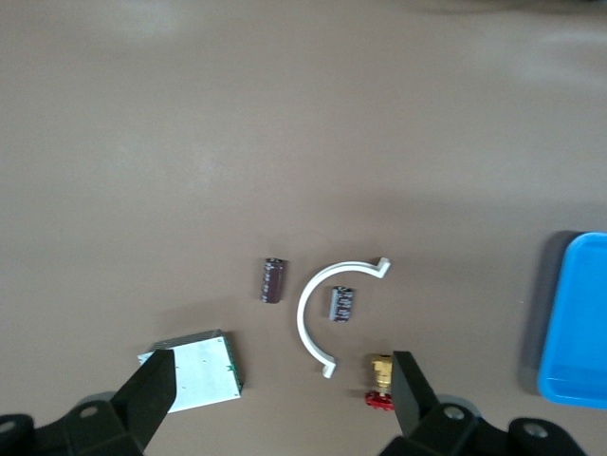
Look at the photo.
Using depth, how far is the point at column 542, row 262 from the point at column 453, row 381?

Approximately 22.8 cm.

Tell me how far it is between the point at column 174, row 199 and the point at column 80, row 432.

Approximately 47.9 cm.

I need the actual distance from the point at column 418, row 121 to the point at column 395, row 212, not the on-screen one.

Approximately 13.5 cm.

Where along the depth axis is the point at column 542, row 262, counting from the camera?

Approximately 55.4 cm.

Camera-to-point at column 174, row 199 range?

Approximately 54.3 cm.

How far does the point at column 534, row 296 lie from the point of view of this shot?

Approximately 56.1 cm.

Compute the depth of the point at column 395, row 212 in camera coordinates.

Approximately 54.5 cm.

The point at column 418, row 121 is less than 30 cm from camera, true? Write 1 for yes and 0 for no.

0

